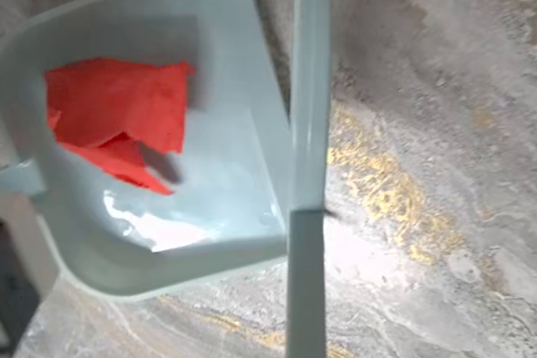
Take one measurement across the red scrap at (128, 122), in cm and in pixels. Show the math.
Actual span ≈ 5.6 cm
Edge pixels: (48, 114), (184, 129)
Apparent span = √((184 − 48)² + (129 − 114)²) = 137 px
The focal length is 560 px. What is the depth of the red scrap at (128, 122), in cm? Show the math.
Distance from the camera = focal length × actual span / apparent span = 560 × 5.6 / 137 = 22.9 cm
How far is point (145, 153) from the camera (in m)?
0.26
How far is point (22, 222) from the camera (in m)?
0.17
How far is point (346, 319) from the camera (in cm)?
28.3
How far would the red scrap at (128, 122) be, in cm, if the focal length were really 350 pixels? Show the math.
Distance from the camera = focal length × actual span / apparent span = 350 × 5.6 / 137 = 14.3 cm
